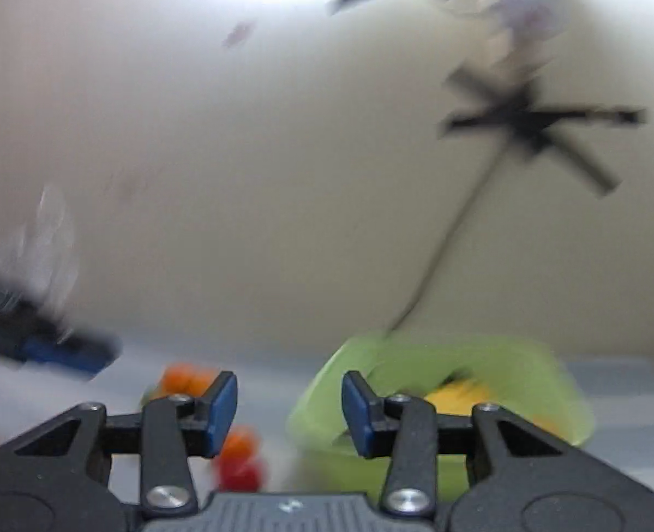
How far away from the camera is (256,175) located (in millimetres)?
449

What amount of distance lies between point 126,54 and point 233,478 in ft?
1.781

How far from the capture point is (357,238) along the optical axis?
0.433 meters

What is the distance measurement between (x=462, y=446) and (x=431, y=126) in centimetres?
35.9

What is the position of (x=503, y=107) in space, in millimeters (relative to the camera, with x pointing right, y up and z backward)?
(179, 159, -358)

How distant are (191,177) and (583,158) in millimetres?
448

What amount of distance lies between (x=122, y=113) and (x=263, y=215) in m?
0.261

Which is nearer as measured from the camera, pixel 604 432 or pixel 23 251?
pixel 604 432

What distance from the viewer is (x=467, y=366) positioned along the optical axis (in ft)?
1.064

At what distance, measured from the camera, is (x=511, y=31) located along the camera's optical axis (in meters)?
0.294

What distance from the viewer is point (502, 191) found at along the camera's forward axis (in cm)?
38.1

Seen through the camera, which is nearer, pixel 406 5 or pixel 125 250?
pixel 406 5

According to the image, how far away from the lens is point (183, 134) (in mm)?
464

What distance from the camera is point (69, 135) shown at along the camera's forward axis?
1.694 feet

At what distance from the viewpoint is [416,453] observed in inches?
2.82

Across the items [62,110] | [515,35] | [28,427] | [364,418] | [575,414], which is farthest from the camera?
[62,110]

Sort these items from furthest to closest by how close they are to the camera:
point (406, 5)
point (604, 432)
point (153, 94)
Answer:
point (153, 94) → point (406, 5) → point (604, 432)

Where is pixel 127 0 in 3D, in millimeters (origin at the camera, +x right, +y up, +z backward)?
(-278, 394, -446)

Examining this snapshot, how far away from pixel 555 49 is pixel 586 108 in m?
0.068

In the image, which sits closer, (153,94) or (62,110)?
(153,94)

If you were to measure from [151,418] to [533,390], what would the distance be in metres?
0.282

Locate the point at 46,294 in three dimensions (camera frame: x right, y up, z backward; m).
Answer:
(-0.429, -0.040, -0.516)

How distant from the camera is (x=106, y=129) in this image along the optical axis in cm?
49.4
